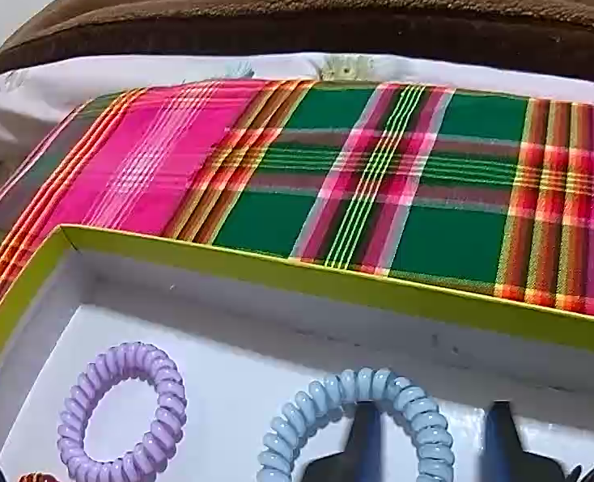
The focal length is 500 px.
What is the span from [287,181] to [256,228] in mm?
27

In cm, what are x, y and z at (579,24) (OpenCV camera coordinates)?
(18.3, -15.7, 28.1)

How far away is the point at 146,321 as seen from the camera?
184mm

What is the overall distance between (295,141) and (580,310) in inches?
5.78

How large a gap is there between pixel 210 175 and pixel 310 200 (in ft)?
0.191

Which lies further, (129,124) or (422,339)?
(129,124)

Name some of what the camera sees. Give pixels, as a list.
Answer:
- light blue coil hair tie (434, 458)
- purple coil hair tie (123, 413)

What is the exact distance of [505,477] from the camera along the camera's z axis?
0.083m

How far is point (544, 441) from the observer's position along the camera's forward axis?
4.44 inches

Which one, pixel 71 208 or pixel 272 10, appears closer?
pixel 71 208

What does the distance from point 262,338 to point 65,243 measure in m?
0.099

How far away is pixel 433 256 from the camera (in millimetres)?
167

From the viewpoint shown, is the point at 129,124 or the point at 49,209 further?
the point at 129,124

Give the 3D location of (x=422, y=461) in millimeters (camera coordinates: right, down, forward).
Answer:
(30, 56, 116)

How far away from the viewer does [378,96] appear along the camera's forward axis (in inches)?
9.31

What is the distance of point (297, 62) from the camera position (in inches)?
15.22

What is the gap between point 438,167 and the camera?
0.193 metres

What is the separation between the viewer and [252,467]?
134mm
